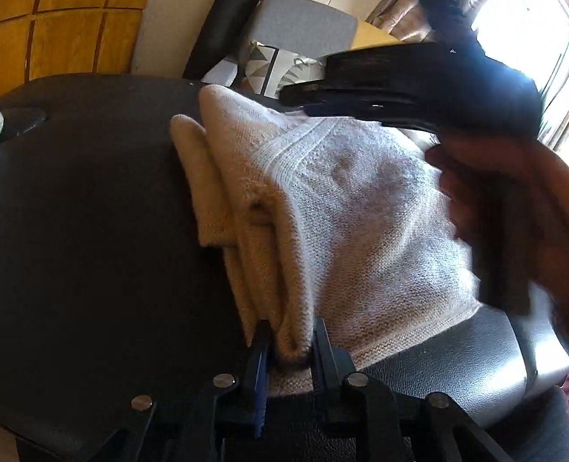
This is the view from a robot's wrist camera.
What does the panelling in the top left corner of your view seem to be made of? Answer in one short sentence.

It seems to be made of wood.

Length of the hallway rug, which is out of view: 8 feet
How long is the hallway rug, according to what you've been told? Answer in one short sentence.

The hallway rug is 8 feet long.

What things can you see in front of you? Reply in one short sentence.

I can see a folded beige cloth on a dark surface, my black gripper fingers, a blurry black device held by a hand, and some wooden panels.

Point (417, 366) and point (271, 272): which one is nearer to the camera? Format: JSON

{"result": "point (271, 272)"}

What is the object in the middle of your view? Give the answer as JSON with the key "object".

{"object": "folded beige cloth"}

